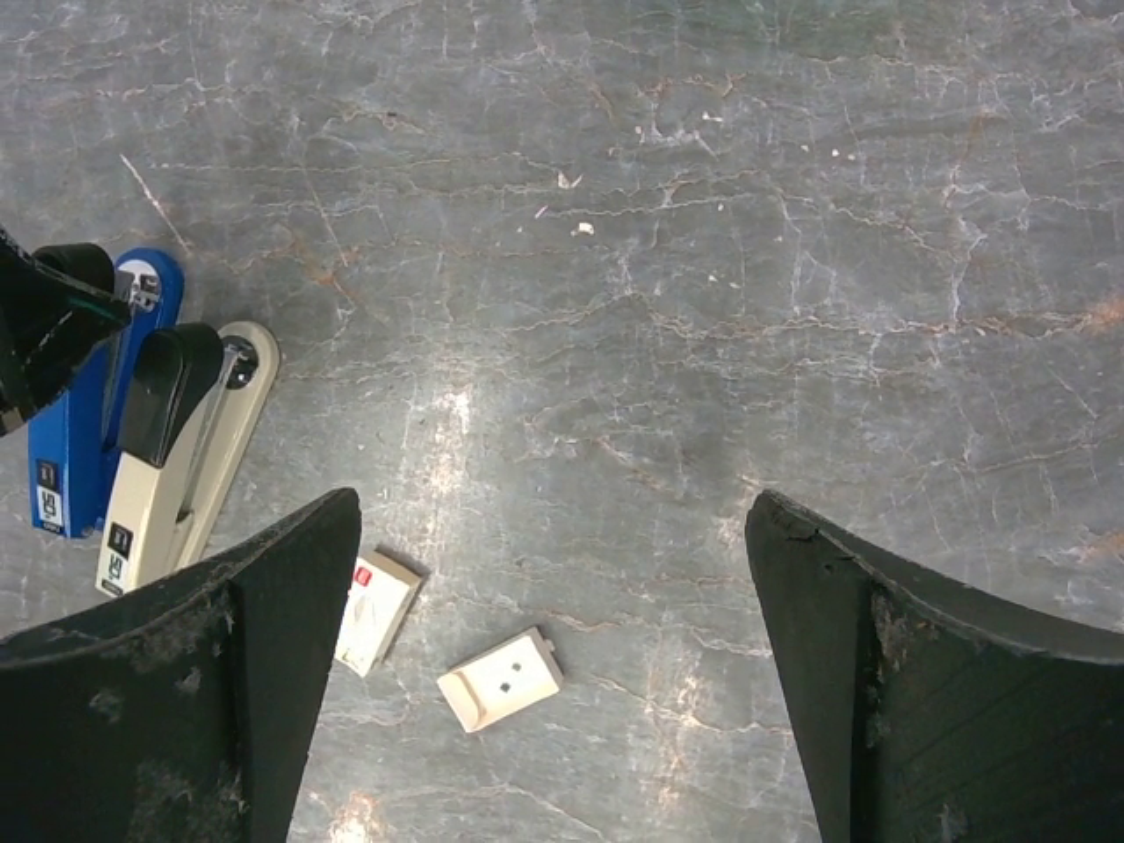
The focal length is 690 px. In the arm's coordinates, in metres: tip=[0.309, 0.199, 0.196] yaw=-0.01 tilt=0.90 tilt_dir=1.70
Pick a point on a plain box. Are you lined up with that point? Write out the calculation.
Plain box: pixel (501, 680)
Spot straight below the gripper: (616, 461)
Error right in the image ≈ -0.056 m
Error up in the image ≈ -0.107 m
Image right, in the arm's axes = (cos(yaw), sin(yaw)) = (cos(-0.01), sin(-0.01)) = (1.000, -0.010)
Image up, in the arm's axes = (-sin(yaw), cos(yaw)) = (0.010, 1.000)
Move = error right · image right + error up · image up = -0.056 · (1.000, -0.010) + (-0.107) · (0.010, 1.000) = (-0.057, -0.106) m
New position = tip + move = (0.309, 0.199) + (-0.057, -0.106) = (0.252, 0.093) m
Length of the move = √((-0.057)² + (-0.106)²) = 0.120 m
Lined up (within 0.02 m)? 0.120 ≥ 0.02, so no
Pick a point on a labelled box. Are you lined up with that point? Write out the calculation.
Labelled box: pixel (374, 612)
Spot straight below the gripper: (616, 461)
Error right in the image ≈ -0.116 m
Error up in the image ≈ -0.073 m
Image right, in the arm's axes = (cos(yaw), sin(yaw)) = (cos(-0.01), sin(-0.01)) = (1.000, -0.010)
Image up, in the arm's axes = (-sin(yaw), cos(yaw)) = (0.010, 1.000)
Move = error right · image right + error up · image up = -0.116 · (1.000, -0.010) + (-0.073) · (0.010, 1.000) = (-0.117, -0.072) m
New position = tip + move = (0.309, 0.199) + (-0.117, -0.072) = (0.192, 0.127) m
Length of the move = √((-0.117)² + (-0.072)²) = 0.137 m
Lined up (within 0.02 m)? 0.137 ≥ 0.02, so no
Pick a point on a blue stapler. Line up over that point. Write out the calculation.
Blue stapler: pixel (67, 445)
Spot straight below the gripper: (616, 461)
Error right in the image ≈ -0.253 m
Error up in the image ≈ 0.009 m
Image right, in the arm's axes = (cos(yaw), sin(yaw)) = (cos(-0.01), sin(-0.01)) = (1.000, -0.010)
Image up, in the arm's axes = (-sin(yaw), cos(yaw)) = (0.010, 1.000)
Move = error right · image right + error up · image up = -0.253 · (1.000, -0.010) + 0.009 · (0.010, 1.000) = (-0.253, 0.012) m
New position = tip + move = (0.309, 0.199) + (-0.253, 0.012) = (0.056, 0.211) m
Length of the move = √((-0.253)² + 0.012²) = 0.253 m
Lined up before the move (within 0.02 m)? 0.253 ≥ 0.02, so no
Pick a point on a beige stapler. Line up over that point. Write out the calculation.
Beige stapler: pixel (176, 461)
Spot straight below the gripper: (616, 461)
Error right in the image ≈ -0.203 m
Error up in the image ≈ 0.002 m
Image right, in the arm's axes = (cos(yaw), sin(yaw)) = (cos(-0.01), sin(-0.01)) = (1.000, -0.010)
Image up, in the arm's axes = (-sin(yaw), cos(yaw)) = (0.010, 1.000)
Move = error right · image right + error up · image up = -0.203 · (1.000, -0.010) + 0.002 · (0.010, 1.000) = (-0.203, 0.004) m
New position = tip + move = (0.309, 0.199) + (-0.203, 0.004) = (0.106, 0.203) m
Length of the move = √((-0.203)² + 0.004²) = 0.203 m
Lined up before the move (within 0.02 m)? 0.203 ≥ 0.02, so no
